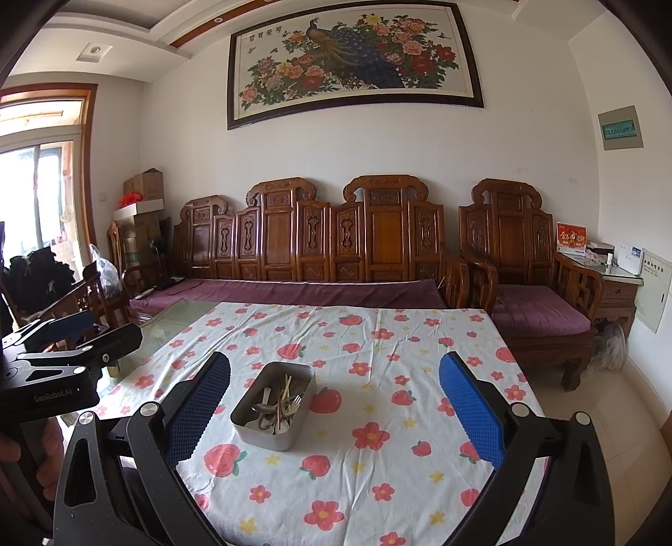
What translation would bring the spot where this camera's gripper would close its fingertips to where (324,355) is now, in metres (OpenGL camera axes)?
(-0.028, -0.159, -0.556)

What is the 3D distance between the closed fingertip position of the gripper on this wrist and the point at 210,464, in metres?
0.43

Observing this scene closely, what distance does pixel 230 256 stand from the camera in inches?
70.60

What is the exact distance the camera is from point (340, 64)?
1274 mm

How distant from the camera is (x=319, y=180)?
1.60 metres

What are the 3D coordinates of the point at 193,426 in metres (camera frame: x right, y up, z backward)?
(-0.054, -0.055, -0.078)

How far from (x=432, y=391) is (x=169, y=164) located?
254.1 centimetres

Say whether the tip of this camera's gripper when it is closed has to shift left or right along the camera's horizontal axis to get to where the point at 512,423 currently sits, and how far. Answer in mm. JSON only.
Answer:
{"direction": "right", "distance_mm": 59}

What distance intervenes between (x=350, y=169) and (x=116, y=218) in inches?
79.58

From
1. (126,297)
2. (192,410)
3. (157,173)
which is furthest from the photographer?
(157,173)

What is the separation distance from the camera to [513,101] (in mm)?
1076

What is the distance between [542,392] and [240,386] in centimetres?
112.4

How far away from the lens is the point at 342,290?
4.763 feet

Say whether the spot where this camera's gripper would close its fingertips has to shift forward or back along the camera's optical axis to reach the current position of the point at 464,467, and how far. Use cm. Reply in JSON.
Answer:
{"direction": "forward", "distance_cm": 18.6}

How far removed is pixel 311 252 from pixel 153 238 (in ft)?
4.24

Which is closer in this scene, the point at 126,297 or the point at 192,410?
the point at 192,410

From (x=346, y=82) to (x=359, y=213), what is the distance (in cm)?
92.2

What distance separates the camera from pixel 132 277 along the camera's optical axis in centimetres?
152.7

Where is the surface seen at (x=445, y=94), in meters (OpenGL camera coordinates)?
(0.702, 1.192, -1.195)

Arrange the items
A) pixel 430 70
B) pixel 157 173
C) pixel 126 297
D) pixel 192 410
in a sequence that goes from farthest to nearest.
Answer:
pixel 157 173, pixel 126 297, pixel 430 70, pixel 192 410

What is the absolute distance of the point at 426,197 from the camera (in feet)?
4.66

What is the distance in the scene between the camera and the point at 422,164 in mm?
1411

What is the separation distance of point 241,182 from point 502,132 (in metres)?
1.86

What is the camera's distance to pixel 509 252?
132.2 cm

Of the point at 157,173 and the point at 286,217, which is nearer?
the point at 286,217

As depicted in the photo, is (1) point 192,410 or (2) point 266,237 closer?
(1) point 192,410

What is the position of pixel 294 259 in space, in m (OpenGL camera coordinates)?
(-0.262, 0.157, -1.670)
